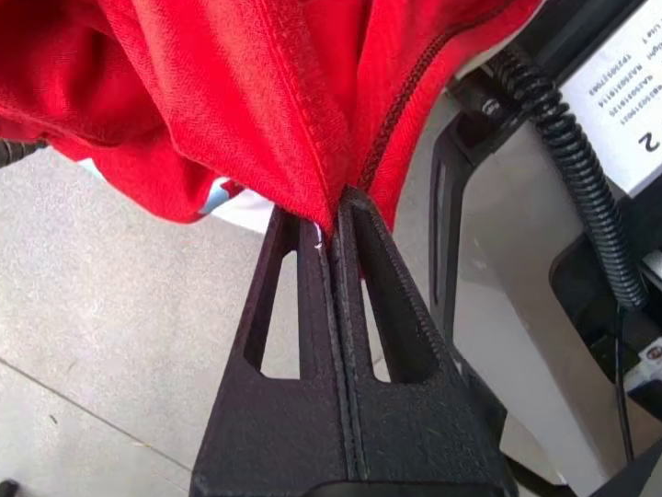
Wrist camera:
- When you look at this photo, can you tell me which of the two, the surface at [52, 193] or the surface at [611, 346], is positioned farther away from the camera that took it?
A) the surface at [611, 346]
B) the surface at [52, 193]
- B
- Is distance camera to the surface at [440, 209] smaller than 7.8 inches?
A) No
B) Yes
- A
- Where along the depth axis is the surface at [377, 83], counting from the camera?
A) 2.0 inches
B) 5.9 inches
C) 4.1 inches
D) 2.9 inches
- B
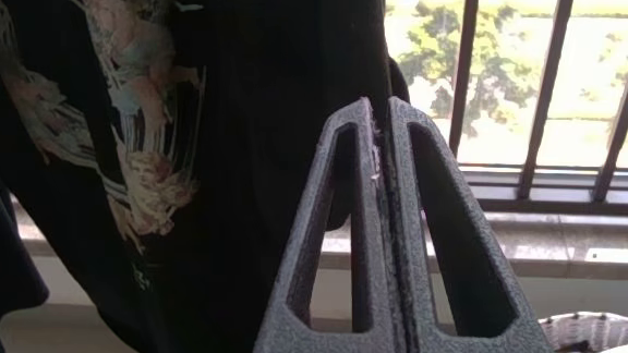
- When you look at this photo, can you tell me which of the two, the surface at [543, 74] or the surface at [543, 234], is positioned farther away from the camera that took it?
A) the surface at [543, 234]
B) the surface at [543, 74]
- A
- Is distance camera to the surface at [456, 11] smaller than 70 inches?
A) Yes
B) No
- A
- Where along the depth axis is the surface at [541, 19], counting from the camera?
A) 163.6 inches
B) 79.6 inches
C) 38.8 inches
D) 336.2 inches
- C
